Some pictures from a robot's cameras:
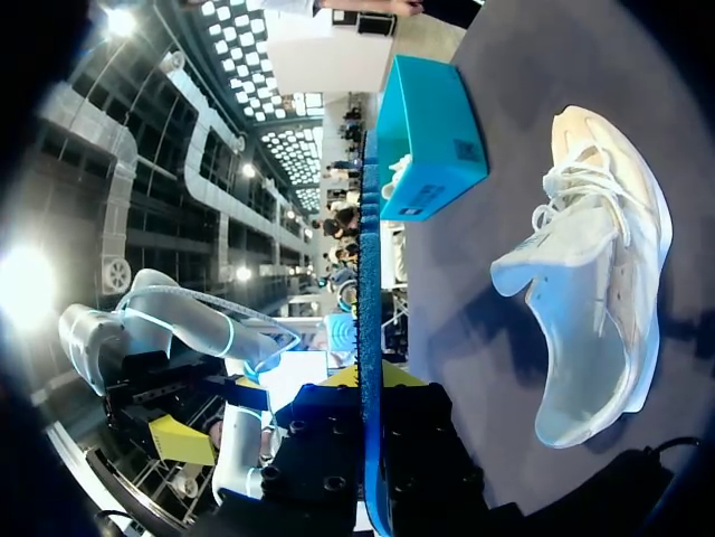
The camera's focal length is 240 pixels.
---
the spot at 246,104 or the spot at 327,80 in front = spot at 327,80
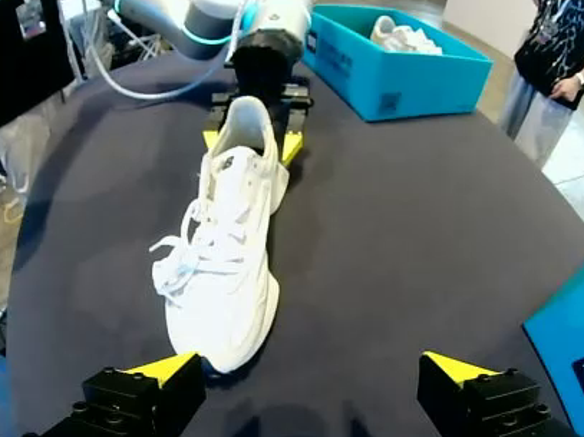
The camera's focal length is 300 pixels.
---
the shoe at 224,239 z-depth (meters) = 0.26
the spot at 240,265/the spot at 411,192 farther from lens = spot at 411,192
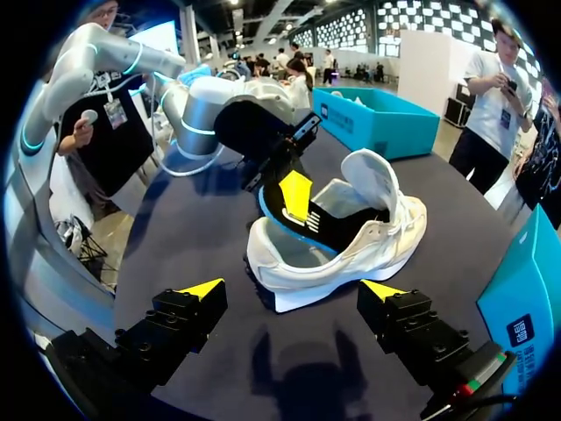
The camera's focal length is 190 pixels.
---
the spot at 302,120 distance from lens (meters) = 0.18
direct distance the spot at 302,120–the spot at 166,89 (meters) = 0.35
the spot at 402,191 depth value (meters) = 0.36
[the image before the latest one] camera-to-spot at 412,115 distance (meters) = 0.53
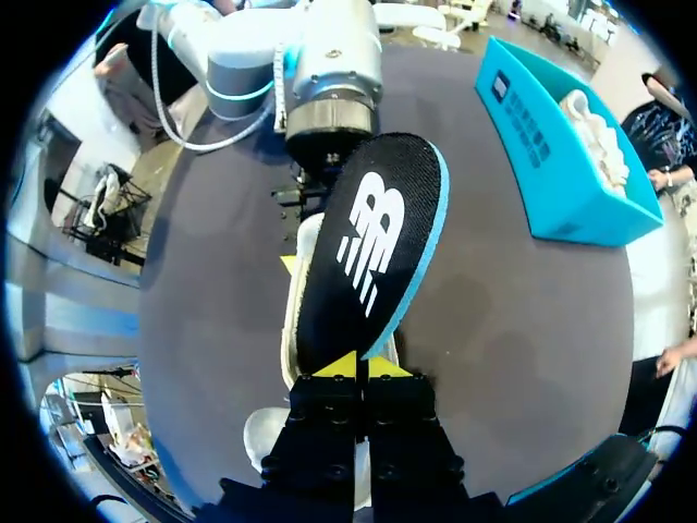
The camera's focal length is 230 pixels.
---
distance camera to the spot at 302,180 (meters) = 0.20
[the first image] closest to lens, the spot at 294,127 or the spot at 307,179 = spot at 294,127
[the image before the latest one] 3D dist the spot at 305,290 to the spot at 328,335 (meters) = 0.07
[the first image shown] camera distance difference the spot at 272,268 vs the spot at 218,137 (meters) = 2.67
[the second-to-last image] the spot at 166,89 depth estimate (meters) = 0.27
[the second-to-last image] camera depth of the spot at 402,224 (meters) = 0.20
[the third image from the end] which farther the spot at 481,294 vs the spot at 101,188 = spot at 101,188
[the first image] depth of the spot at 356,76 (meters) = 3.90
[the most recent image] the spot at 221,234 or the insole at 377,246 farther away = spot at 221,234
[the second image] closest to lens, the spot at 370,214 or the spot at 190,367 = spot at 190,367
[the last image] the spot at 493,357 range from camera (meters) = 0.22
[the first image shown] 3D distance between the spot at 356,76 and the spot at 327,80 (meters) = 0.68
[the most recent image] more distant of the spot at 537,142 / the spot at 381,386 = spot at 537,142
